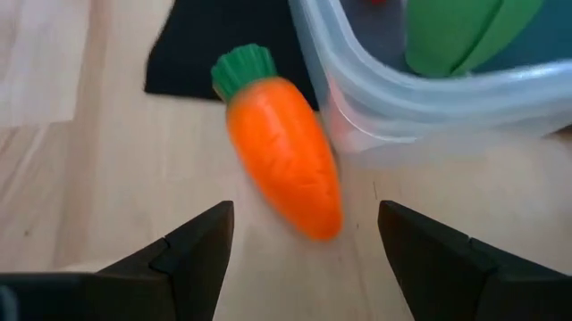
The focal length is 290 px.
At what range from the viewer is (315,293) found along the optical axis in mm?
121

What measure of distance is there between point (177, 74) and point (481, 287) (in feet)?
0.547

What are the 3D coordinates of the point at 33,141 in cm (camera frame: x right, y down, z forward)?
(-13.6, -1.2, 15.6)

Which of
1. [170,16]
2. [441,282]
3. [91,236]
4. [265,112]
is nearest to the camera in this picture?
[441,282]

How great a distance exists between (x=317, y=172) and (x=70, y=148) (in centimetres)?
13.4

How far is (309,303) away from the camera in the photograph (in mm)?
120

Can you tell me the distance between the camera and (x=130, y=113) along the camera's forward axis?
0.160 meters

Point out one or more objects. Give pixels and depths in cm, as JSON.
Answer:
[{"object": "toy carrot", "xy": [281, 147], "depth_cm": 10.9}]

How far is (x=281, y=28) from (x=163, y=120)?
89 mm

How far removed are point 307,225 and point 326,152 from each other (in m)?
0.030

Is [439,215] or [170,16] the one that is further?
[170,16]

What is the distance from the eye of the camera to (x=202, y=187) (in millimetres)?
141

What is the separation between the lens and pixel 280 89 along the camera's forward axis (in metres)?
0.118

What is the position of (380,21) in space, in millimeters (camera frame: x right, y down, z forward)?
(57, -84, 171)

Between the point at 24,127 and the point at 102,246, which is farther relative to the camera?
the point at 24,127

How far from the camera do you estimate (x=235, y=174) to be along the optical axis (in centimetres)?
14.3

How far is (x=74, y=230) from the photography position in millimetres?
136

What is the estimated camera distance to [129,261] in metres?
0.060
